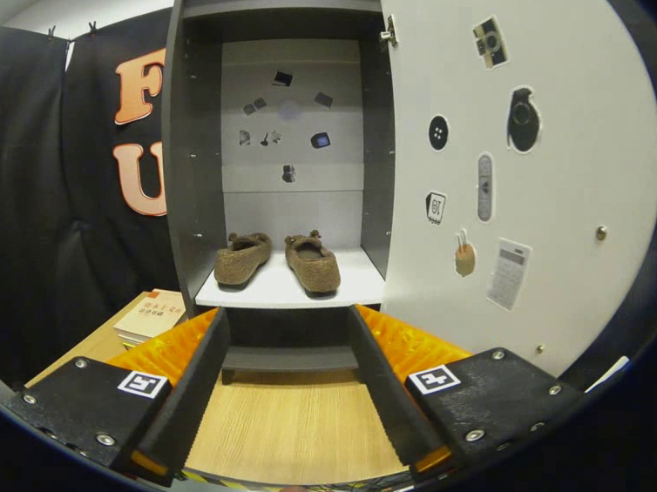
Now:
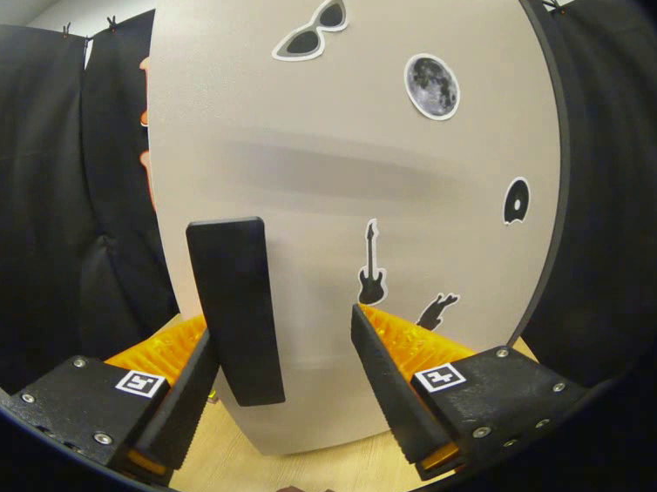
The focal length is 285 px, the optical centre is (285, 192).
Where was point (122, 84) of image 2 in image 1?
[99, 85]
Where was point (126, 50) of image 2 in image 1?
[104, 53]
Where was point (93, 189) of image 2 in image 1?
[70, 179]
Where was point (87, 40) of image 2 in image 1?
[69, 42]
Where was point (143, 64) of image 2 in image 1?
[119, 68]
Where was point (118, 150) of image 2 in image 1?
[93, 144]
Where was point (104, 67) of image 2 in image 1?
[84, 69]
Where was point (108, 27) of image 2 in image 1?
[89, 31]
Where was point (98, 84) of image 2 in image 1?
[77, 84]
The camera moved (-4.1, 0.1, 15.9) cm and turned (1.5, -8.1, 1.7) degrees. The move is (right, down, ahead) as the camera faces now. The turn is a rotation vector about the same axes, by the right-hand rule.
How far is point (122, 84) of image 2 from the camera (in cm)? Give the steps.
Same point in image 1: (99, 85)
Lens distortion: too large to triangulate
Estimated depth ≈ 78.6 cm
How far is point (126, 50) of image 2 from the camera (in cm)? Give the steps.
Same point in image 1: (104, 53)
Lens distortion: too large to triangulate
Estimated depth ≈ 77.7 cm
